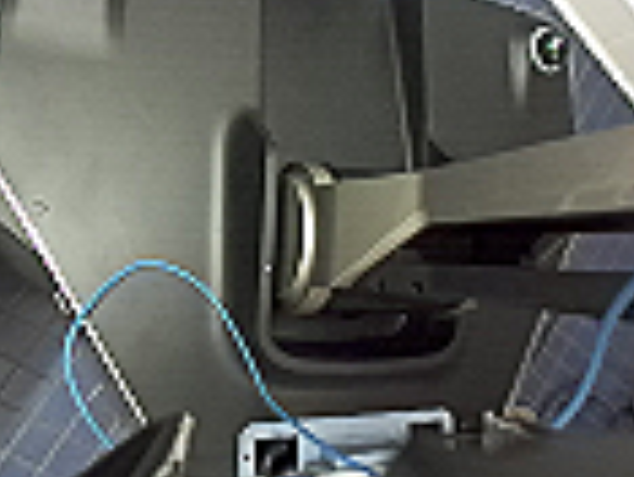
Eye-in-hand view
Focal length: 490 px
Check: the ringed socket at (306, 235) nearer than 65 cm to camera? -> yes
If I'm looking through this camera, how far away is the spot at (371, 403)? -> 46.1 cm
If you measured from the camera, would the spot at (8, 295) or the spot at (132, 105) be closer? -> the spot at (132, 105)
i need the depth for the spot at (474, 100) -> 59.9 cm
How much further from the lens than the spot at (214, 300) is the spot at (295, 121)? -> 11.2 cm
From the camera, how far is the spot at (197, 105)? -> 43.2 cm
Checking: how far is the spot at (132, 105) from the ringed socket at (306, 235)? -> 19.2 cm
